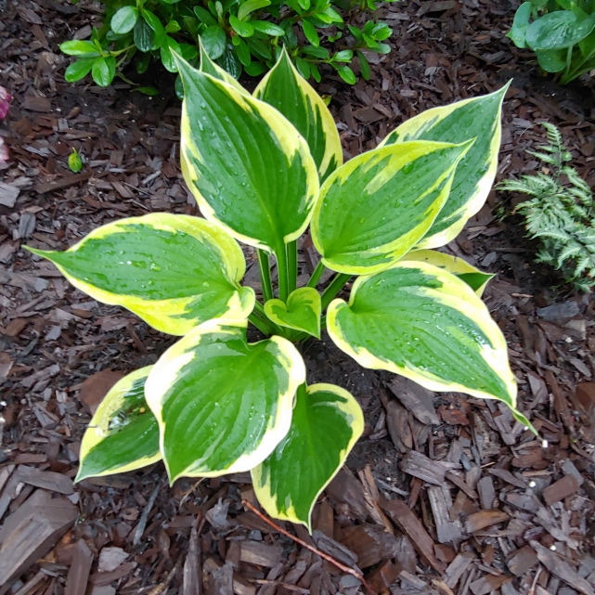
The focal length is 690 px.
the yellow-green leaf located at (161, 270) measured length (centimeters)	15.2
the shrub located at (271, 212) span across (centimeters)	37.5
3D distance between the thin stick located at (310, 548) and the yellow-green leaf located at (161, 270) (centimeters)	23.2
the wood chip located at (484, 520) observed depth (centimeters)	53.8
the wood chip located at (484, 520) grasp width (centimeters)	1.3
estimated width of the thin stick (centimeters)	0.3
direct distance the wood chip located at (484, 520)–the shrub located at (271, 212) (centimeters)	29.2
